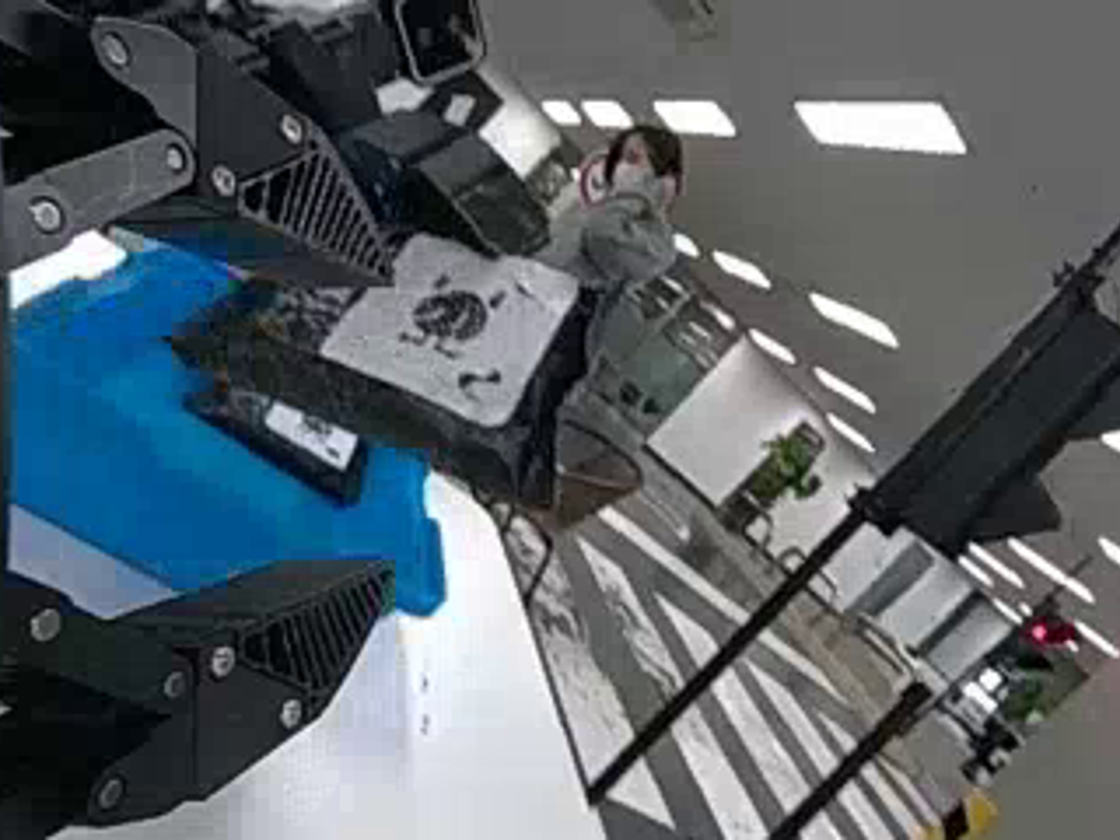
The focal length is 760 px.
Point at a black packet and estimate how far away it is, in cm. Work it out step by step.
Position in the image: (302, 446)
Edge pixels: (193, 392), (362, 477)
Apparent size = √((362 - 193)² + (477 - 392)²) = 189 px
True size ≈ 13.3 cm
Depth = focal length · true size / apparent size = 760 · 13.3 / 189 = 53.5 cm
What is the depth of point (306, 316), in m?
0.246
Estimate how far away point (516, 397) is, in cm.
22.5
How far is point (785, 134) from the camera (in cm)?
451.8
